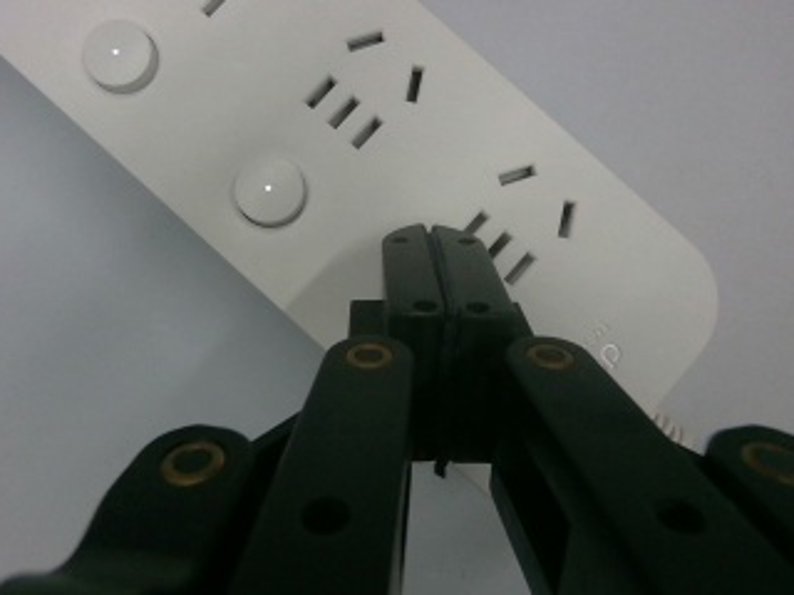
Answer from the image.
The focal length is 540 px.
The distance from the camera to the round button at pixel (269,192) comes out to 4.3 inches.
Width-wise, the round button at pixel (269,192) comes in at 0.6 inches.
